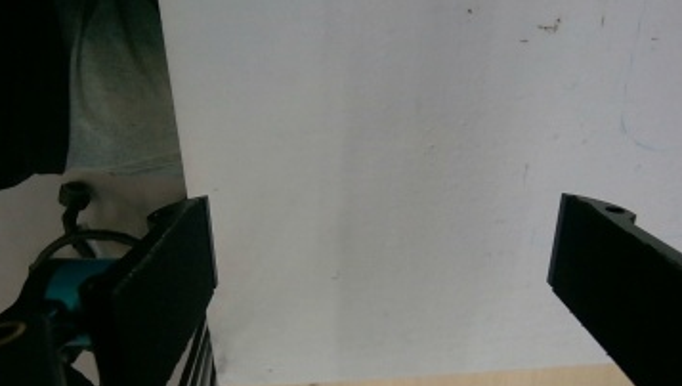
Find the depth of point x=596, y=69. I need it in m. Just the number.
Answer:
0.275
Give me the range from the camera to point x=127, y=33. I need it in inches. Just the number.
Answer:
13.7
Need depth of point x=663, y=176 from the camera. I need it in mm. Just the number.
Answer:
307
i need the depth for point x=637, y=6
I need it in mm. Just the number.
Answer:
263
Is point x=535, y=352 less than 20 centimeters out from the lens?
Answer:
nope
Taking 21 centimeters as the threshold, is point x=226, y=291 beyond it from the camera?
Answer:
yep
